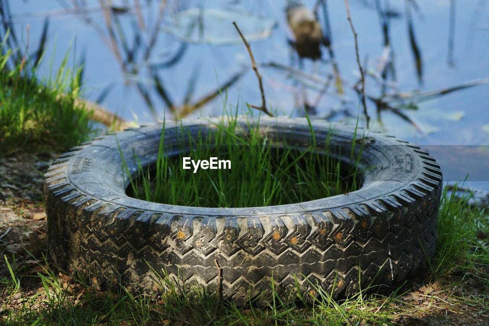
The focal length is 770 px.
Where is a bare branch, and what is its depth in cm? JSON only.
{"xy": [257, 74], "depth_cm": 127.1}
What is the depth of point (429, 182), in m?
0.989
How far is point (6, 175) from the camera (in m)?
1.269
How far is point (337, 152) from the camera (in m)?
1.149
